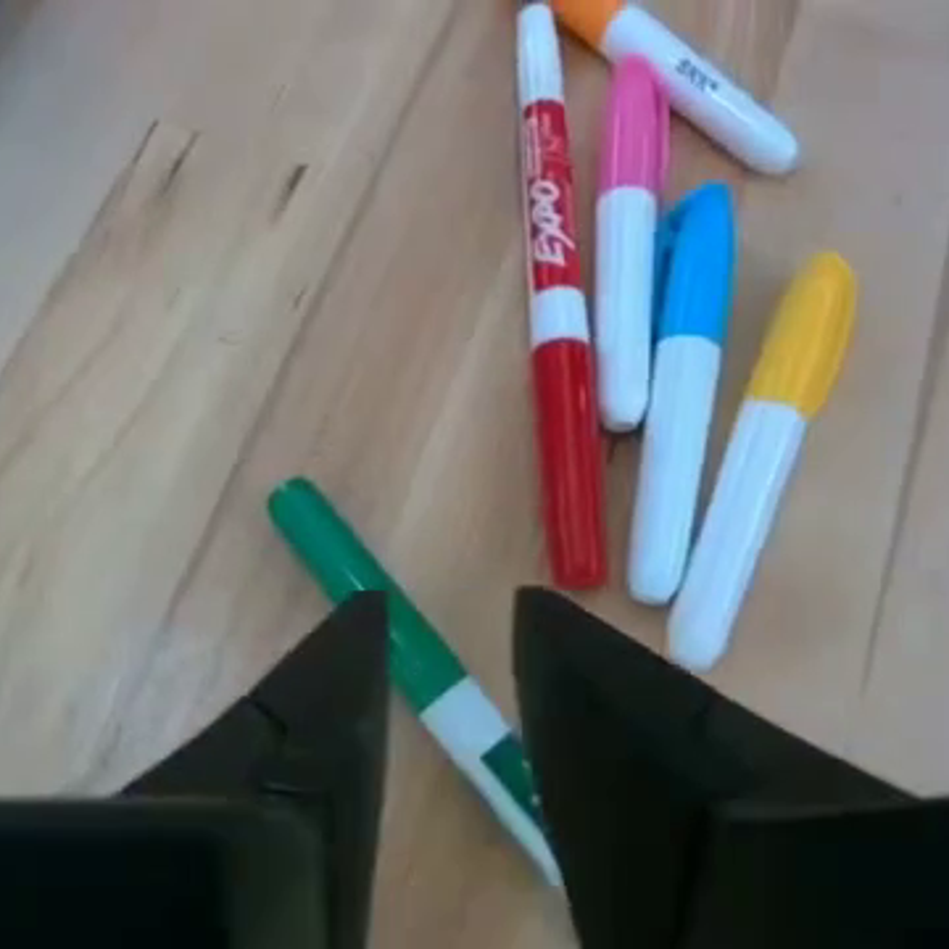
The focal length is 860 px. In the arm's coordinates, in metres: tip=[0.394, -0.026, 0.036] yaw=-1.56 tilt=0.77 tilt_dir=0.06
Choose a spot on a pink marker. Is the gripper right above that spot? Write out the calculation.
Pink marker: pixel (633, 130)
Spot straight below the gripper: (452, 681)
Offset right in the picture ≈ 0.041 m
Offset up in the picture ≈ 0.114 m
Picture right, in the arm's axes = (cos(yaw), sin(yaw)) = (cos(-1.56), sin(-1.56)) = (0.011, -1.000)
Picture up, in the arm's axes = (-sin(yaw), cos(yaw)) = (1.000, 0.011)
Move = offset right * picture right + offset up * picture up = 0.041 * (0.011, -1.000) + 0.114 * (1.000, 0.011) = (0.114, -0.040) m
Target = tip + move = (0.394, -0.026) + (0.114, -0.040) = (0.508, -0.066) m
Distance to move = sqrt(0.114^2 + (-0.040)^2) = 0.121 m
Lined up (within 0.02 m)? 0.121 >= 0.02, so no
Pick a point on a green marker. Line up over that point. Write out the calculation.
Green marker: pixel (454, 707)
Spot straight below the gripper: (452, 681)
Offset right in the picture ≈ 0.000 m
Offset up in the picture ≈ -0.004 m
Picture right, in the arm's axes = (cos(yaw), sin(yaw)) = (cos(-1.56), sin(-1.56)) = (0.011, -1.000)
Picture up, in the arm's axes = (-sin(yaw), cos(yaw)) = (1.000, 0.011)
Move = offset right * picture right + offset up * picture up = 0.000 * (0.011, -1.000) + (-0.004) * (1.000, 0.011) = (-0.004, 0.000) m
Target = tip + move = (0.394, -0.026) + (-0.004, 0.000) = (0.390, -0.026) m
Distance to move = sqrt((-0.004)^2 + 0.000^2) = 0.004 m
Lined up before moving (within 0.02 m)? 0.004 < 0.02, so yes
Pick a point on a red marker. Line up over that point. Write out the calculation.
Red marker: pixel (565, 380)
Spot straight below the gripper: (452, 681)
Offset right in the picture ≈ 0.023 m
Offset up in the picture ≈ 0.056 m
Picture right, in the arm's axes = (cos(yaw), sin(yaw)) = (cos(-1.56), sin(-1.56)) = (0.011, -1.000)
Picture up, in the arm's axes = (-sin(yaw), cos(yaw)) = (1.000, 0.011)
Move = offset right * picture right + offset up * picture up = 0.023 * (0.011, -1.000) + 0.056 * (1.000, 0.011) = (0.056, -0.022) m
Target = tip + move = (0.394, -0.026) + (0.056, -0.022) = (0.450, -0.048) m
Distance to move = sqrt(0.056^2 + (-0.022)^2) = 0.060 m
Lined up before moving (within 0.02 m)? 0.060 >= 0.02, so no
